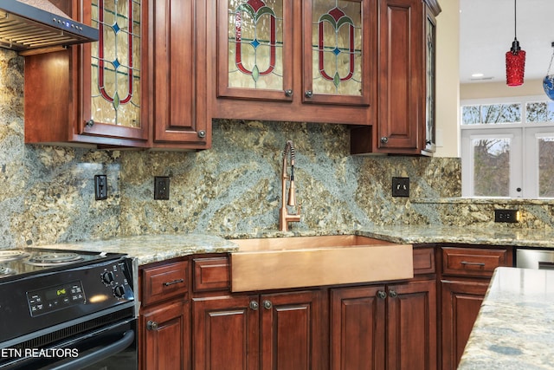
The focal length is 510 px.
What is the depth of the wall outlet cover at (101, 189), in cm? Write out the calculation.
Edges: (100, 174), (101, 200)
Physical size ≈ 12.7 cm
Size in pixels = √((101 − 100)² + (200 − 174)²) = 26 px
Depth = focal length × physical size / size in pixels = 510 × 12.7 / 26 = 249.1 cm
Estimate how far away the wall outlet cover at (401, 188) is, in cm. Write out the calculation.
Edges: (400, 176), (400, 197)
Physical size ≈ 12.8 cm
Size in pixels = 197 − 176 = 21 px
Depth = focal length × physical size / size in pixels = 510 × 12.8 / 21 = 310.9 cm
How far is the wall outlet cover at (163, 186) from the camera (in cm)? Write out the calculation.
Edges: (162, 176), (162, 200)
Physical size ≈ 13.0 cm
Size in pixels = 200 − 176 = 24 px
Depth = focal length × physical size / size in pixels = 510 × 13.0 / 24 = 276.2 cm
